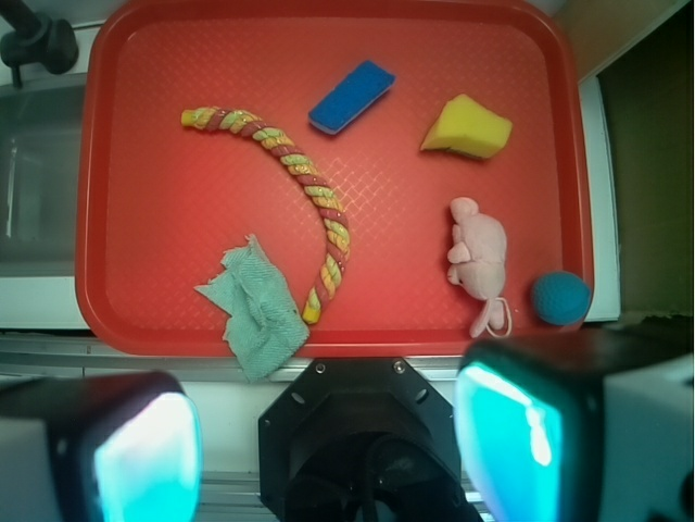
point-to-point distance the spot at <640, 213>–the red tray at <142, 315>:
41.2 cm.
the spot at <518, 111> depth value:
29.6 cm.
the red tray at <142, 315> depth estimate:
28.0 cm.
the spot at <518, 111> to the spot at <310, 89> dist:
17.8 cm.
